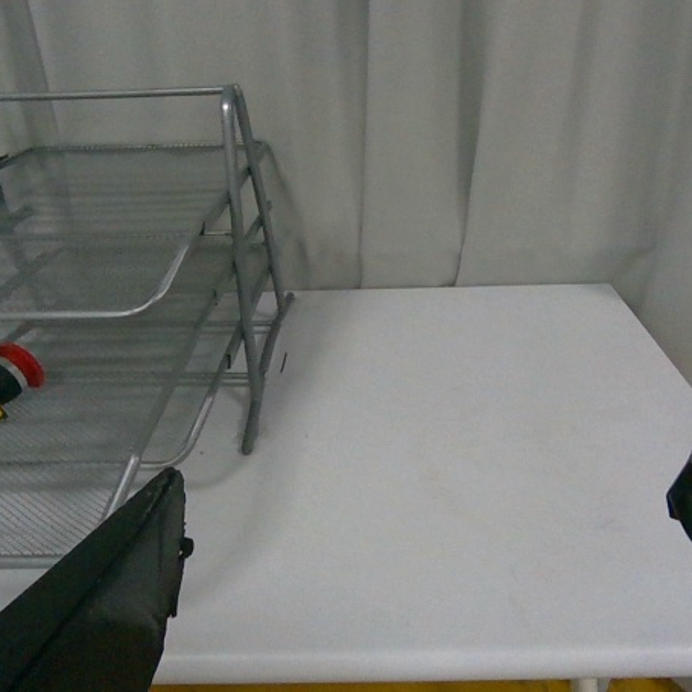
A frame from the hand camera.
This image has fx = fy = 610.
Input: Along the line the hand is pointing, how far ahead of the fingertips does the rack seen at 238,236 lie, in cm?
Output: 39.9 centimetres
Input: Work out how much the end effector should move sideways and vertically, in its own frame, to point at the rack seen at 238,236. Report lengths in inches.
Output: left 4.3 inches, then down 4.4 inches
